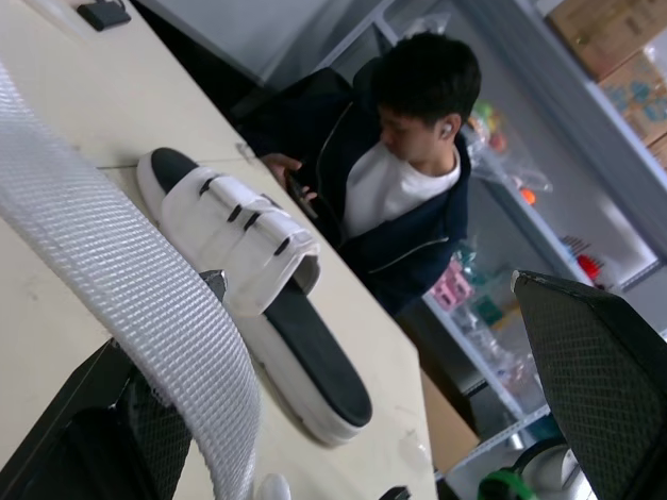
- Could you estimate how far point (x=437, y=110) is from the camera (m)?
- 0.821 m
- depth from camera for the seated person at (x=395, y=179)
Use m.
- 0.927 m
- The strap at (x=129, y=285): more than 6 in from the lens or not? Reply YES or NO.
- NO
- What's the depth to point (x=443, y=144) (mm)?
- 884 mm
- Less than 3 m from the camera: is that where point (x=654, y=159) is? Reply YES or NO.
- YES
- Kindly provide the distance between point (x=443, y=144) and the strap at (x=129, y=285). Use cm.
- 89.3 cm
